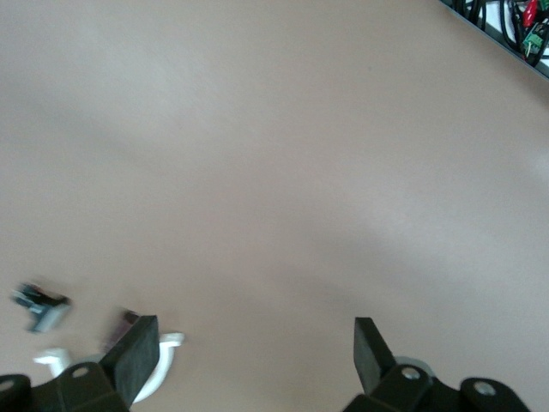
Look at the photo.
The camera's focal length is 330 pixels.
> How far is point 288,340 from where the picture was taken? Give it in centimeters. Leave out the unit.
49.6
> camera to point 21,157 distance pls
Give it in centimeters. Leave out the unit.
43.0
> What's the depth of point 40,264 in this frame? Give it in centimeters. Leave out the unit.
45.6
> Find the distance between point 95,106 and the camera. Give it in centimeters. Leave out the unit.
42.4
